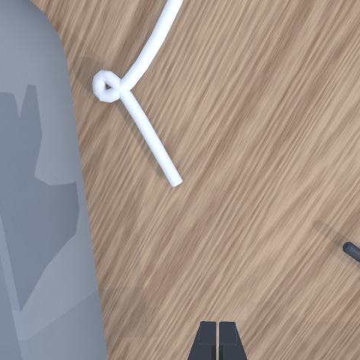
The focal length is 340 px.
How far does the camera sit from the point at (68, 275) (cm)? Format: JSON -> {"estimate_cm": 16.8}
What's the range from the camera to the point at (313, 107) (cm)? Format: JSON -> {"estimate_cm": 16.2}
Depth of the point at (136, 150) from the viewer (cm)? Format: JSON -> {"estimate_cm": 18.0}
